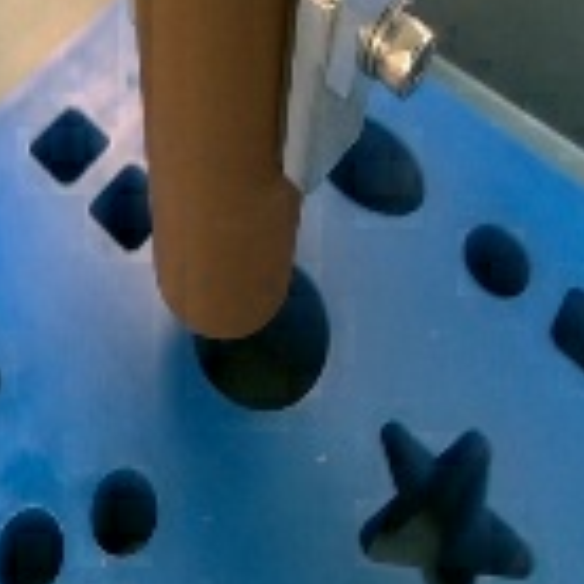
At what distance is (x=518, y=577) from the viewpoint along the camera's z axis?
0.20 m

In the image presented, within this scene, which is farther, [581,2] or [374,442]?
[581,2]

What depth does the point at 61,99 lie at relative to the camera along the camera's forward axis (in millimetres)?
239

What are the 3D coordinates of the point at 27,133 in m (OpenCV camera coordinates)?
(-0.098, -0.044, 0.231)

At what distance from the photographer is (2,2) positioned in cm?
32.7

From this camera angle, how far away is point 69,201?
8.71 inches

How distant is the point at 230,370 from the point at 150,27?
145mm

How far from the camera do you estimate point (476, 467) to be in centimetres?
20.9

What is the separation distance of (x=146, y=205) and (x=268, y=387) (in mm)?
68

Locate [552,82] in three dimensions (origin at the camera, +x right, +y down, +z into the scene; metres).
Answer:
(0.120, -0.073, 0.316)

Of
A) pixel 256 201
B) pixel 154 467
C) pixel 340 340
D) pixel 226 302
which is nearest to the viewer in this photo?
pixel 256 201

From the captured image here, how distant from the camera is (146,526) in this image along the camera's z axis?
0.20 metres

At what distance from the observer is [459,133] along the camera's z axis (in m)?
0.25

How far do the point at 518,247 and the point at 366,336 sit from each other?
63 mm

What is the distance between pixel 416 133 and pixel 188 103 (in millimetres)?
143

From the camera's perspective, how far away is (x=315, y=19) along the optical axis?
106mm

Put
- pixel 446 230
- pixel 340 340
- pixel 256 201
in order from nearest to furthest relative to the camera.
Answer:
pixel 256 201, pixel 340 340, pixel 446 230

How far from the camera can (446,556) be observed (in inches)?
9.02

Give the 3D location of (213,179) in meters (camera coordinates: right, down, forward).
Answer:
(-0.017, -0.018, 0.139)

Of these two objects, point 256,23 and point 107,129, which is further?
point 107,129

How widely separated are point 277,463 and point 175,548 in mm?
33

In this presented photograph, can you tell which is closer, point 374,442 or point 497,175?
point 374,442

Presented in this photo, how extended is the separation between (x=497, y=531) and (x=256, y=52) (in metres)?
0.13
